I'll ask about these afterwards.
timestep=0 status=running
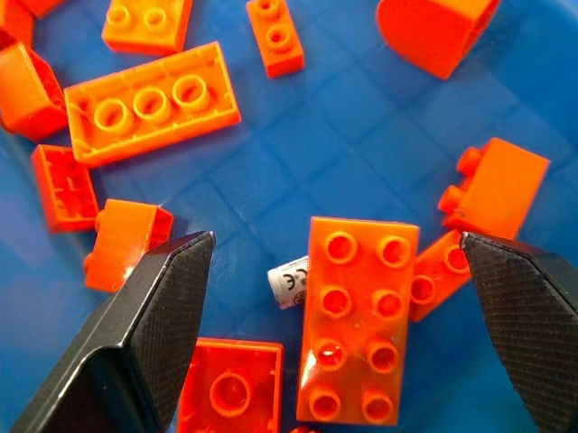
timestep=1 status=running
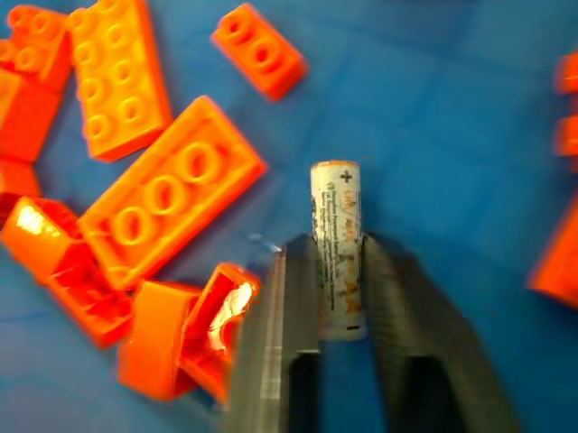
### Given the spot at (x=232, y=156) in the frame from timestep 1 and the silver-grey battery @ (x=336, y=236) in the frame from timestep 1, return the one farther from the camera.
spot at (x=232, y=156) in the frame from timestep 1

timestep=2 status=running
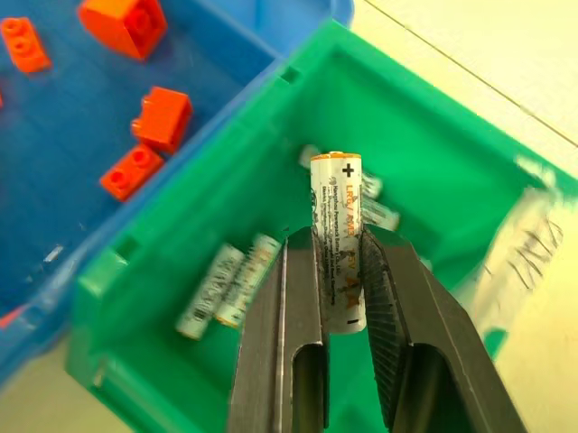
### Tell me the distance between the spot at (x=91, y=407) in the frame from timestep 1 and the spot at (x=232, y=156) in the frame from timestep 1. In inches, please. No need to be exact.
4

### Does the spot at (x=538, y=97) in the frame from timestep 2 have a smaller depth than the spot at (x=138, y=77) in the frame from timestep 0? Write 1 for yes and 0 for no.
0

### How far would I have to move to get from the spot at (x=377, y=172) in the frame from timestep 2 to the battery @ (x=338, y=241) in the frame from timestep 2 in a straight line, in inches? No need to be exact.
5

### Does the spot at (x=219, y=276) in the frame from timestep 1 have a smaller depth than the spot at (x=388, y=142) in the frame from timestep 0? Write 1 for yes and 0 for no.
1

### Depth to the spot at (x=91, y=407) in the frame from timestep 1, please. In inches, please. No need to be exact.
5

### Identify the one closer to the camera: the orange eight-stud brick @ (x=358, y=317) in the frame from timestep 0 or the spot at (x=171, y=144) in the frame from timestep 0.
orange eight-stud brick @ (x=358, y=317) in the frame from timestep 0

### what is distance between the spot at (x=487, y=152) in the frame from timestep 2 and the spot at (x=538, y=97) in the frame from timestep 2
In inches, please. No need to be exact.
7

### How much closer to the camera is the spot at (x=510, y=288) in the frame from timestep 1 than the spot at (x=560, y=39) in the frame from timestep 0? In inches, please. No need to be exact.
2

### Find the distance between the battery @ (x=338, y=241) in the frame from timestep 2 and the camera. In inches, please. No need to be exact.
4

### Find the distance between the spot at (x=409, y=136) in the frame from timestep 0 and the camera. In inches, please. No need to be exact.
5

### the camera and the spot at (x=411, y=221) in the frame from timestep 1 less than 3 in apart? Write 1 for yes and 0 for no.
0

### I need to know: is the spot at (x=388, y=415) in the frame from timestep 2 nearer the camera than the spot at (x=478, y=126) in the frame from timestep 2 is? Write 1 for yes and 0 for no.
1

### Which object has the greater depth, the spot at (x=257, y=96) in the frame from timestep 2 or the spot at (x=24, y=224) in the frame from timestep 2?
spot at (x=24, y=224) in the frame from timestep 2

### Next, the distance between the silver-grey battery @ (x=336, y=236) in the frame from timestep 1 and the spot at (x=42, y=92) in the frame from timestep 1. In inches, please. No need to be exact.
6

